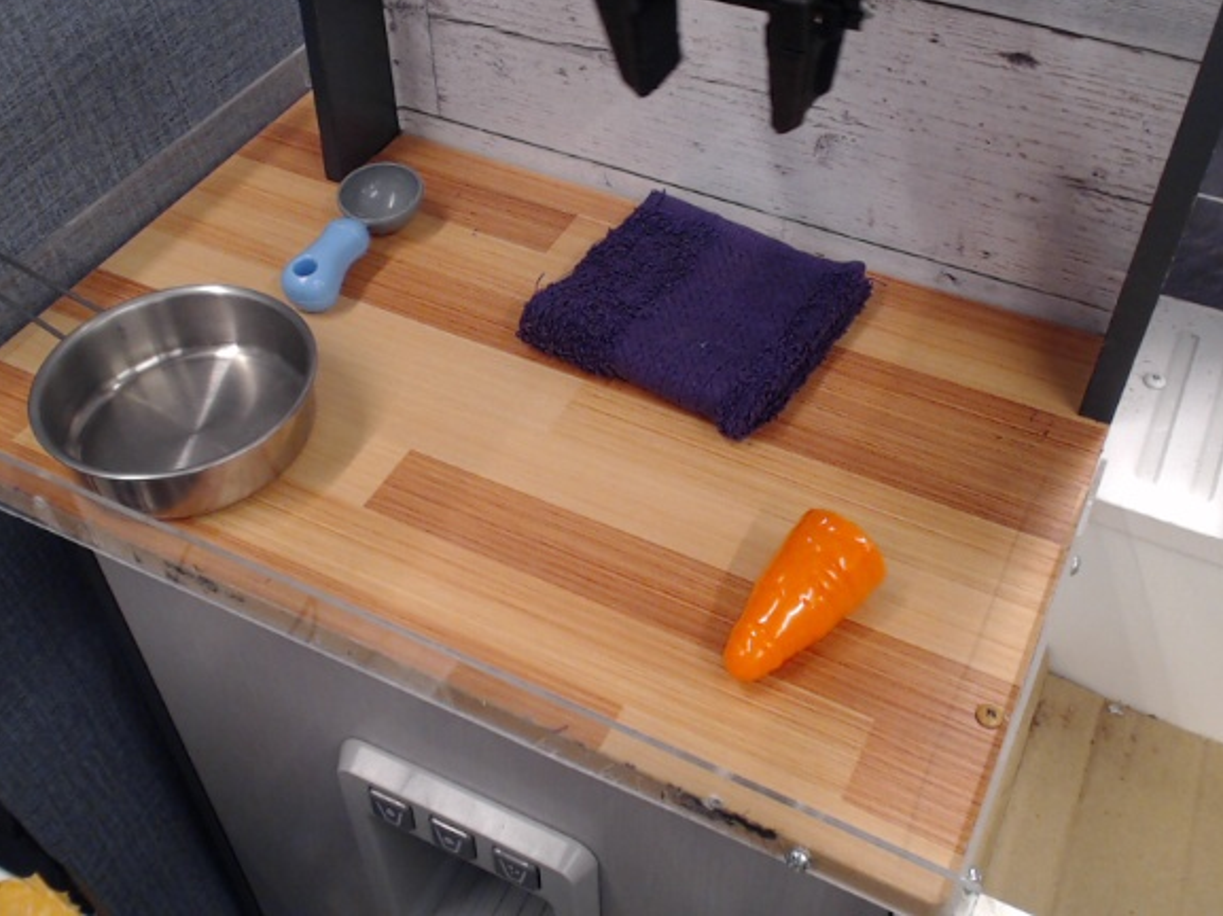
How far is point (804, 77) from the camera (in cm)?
40.1
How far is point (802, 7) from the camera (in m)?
0.381
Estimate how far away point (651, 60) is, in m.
0.444
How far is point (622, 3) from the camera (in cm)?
41.9
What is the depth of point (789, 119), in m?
0.417
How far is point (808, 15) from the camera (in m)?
0.383
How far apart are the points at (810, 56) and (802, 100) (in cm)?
1.8
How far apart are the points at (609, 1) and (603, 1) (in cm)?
0.3
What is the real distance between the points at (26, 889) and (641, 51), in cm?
30.6
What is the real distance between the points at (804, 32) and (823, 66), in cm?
3.7
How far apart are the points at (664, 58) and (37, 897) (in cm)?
32.0
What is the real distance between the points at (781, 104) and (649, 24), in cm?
5.7
